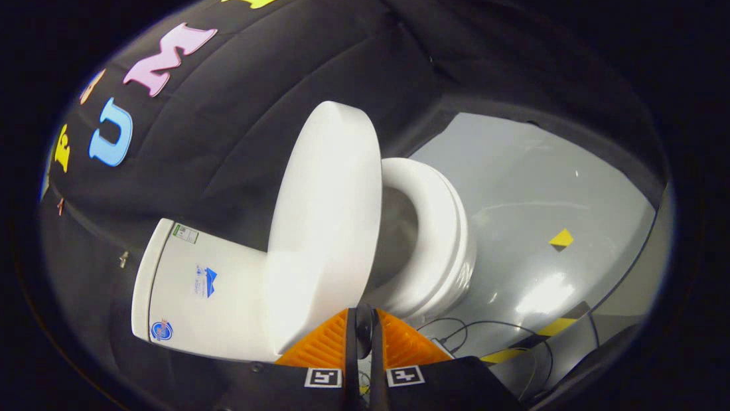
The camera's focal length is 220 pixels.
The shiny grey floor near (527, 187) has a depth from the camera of 0.527m.
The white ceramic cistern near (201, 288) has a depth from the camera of 0.325m.
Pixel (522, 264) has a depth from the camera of 0.433m.
